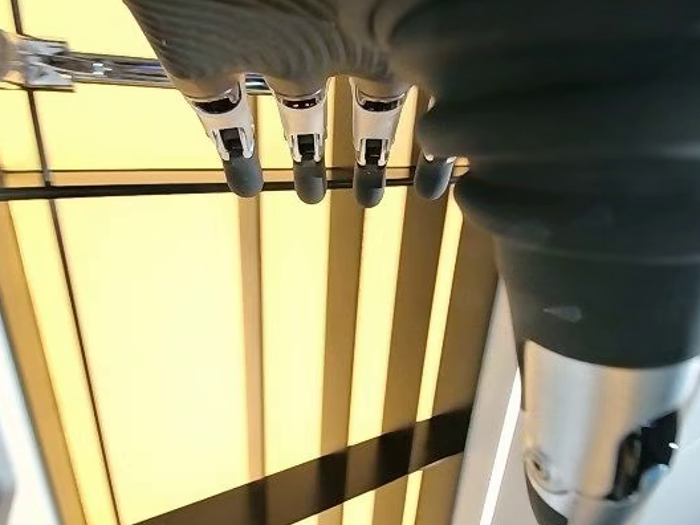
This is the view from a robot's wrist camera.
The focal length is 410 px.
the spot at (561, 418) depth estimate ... 7.3 cm
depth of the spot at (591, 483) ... 7.4 cm
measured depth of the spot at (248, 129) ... 14.8 cm
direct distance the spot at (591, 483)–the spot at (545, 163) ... 5.8 cm
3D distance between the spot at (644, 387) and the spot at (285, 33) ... 8.4 cm
